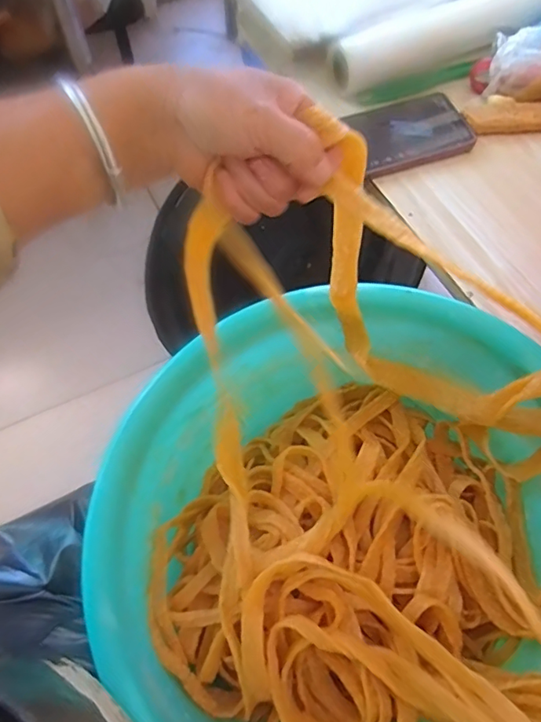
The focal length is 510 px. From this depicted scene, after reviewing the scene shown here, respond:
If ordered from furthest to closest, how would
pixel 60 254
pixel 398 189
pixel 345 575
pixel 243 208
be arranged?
pixel 60 254 → pixel 398 189 → pixel 345 575 → pixel 243 208

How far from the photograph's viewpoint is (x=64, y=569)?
47.2cm

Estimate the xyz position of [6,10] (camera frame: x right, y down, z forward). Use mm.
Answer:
(-586, -774, 1224)

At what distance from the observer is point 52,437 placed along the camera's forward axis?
4.003ft

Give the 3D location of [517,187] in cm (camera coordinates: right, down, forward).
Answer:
(24.7, -17.1, 51.7)

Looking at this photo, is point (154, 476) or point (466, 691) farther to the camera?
point (154, 476)

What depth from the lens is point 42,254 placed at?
1205 mm

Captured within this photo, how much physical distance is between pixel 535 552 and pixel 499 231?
1.005 ft

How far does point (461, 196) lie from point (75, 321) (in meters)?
1.024

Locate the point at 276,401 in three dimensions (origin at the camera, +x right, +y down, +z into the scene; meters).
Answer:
(0.007, 0.044, 0.548)

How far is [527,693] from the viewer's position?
0.353 m

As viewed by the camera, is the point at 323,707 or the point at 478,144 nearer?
the point at 323,707

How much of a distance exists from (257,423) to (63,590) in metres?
0.244

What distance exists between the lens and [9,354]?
1.295 meters

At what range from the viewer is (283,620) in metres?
0.382

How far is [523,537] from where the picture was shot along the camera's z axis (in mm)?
470

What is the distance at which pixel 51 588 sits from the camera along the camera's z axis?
46.3 cm

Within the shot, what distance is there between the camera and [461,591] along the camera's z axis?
1.468ft

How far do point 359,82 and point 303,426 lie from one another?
1.198 feet

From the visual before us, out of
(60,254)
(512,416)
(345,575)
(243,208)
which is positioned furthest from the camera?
(60,254)

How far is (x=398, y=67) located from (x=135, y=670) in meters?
0.624

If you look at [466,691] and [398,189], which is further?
[398,189]

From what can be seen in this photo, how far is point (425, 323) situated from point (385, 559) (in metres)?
0.212
